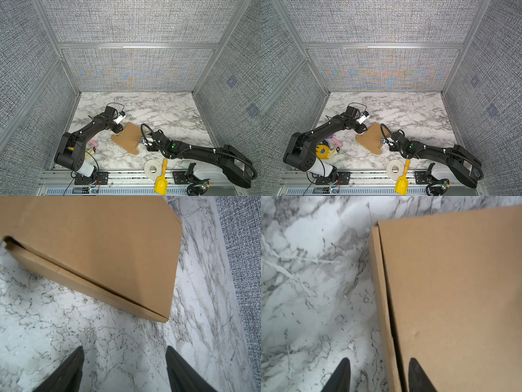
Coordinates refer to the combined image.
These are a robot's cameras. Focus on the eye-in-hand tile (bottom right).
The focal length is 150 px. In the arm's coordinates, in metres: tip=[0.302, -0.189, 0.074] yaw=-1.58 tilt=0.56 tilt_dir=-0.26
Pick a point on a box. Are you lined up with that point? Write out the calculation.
Box: pixel (468, 293)
Spot straight below the gripper: (366, 336)
Offset right in the image ≈ 0.075 m
Offset up in the image ≈ 0.043 m
Image right, in the arm's axes = (cos(yaw), sin(yaw)) = (cos(-1.58), sin(-1.58)) = (-0.009, -1.000)
Image up, in the arm's axes = (-sin(yaw), cos(yaw)) = (1.000, -0.009)
Move = offset right * image right + offset up * image up = 0.075 * (-0.009, -1.000) + 0.043 * (1.000, -0.009) = (0.042, -0.075) m
New position = tip + move = (0.302, -0.189) + (0.042, -0.075) = (0.344, -0.264) m
Distance to move = sqrt(0.042^2 + (-0.075)^2) = 0.086 m
Lined up (within 0.02 m)? 0.086 >= 0.02, so no
